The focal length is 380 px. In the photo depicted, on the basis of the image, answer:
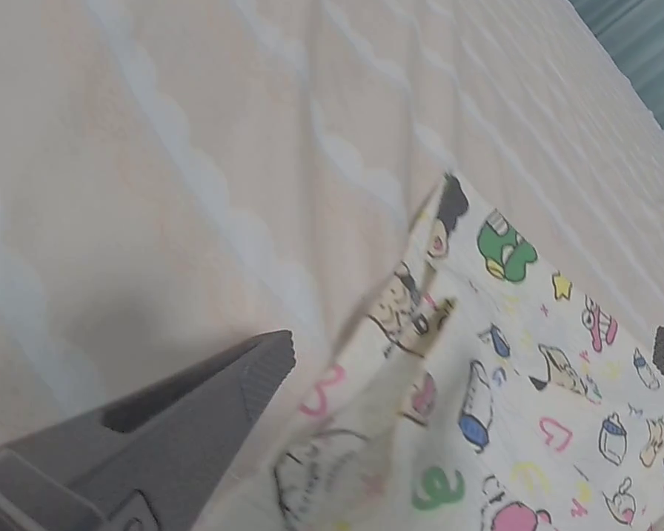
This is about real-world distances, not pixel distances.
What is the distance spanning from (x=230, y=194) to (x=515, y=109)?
11.72 inches

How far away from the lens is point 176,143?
157 mm

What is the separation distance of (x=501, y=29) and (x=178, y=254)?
0.475 m

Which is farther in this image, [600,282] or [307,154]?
[600,282]

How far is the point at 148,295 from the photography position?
13.6cm

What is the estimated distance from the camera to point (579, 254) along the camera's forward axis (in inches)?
11.18

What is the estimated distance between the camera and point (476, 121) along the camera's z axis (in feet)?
0.925

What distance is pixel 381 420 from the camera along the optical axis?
0.443 feet

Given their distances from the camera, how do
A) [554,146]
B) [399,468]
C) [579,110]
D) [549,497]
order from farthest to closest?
1. [579,110]
2. [554,146]
3. [549,497]
4. [399,468]

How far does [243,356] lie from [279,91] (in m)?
0.146

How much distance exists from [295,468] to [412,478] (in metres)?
0.035

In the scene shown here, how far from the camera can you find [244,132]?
0.175 m

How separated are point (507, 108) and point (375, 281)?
250 millimetres

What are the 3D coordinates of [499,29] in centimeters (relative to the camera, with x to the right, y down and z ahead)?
(20.1, -29.7, 39.7)

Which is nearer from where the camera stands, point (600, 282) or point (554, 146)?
point (600, 282)

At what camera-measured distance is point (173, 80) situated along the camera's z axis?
0.540ft

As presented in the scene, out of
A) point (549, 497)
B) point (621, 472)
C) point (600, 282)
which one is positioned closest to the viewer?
point (549, 497)

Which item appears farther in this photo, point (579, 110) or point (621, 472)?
point (579, 110)

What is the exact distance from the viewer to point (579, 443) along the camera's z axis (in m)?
0.191

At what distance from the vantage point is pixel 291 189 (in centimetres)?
17.7

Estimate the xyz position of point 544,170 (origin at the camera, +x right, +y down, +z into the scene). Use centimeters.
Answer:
(19.0, -8.0, 30.9)

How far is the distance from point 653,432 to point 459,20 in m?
0.433

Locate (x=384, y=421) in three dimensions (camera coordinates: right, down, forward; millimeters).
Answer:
(15, 53, 134)
